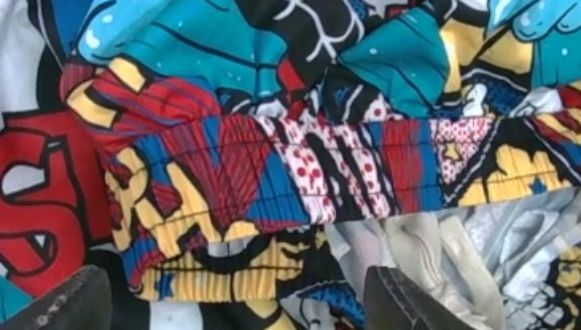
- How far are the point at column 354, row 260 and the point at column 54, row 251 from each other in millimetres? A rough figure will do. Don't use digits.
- one hundred twenty-one millimetres
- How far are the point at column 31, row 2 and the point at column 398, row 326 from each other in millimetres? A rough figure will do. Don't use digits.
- one hundred seventy-two millimetres
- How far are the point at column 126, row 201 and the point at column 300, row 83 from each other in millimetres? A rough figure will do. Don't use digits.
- ninety millimetres
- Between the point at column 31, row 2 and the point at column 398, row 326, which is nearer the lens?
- the point at column 398, row 326
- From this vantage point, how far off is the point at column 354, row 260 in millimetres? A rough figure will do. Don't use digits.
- two hundred eighty-three millimetres
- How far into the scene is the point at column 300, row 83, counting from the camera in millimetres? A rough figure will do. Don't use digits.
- two hundred sixty-nine millimetres
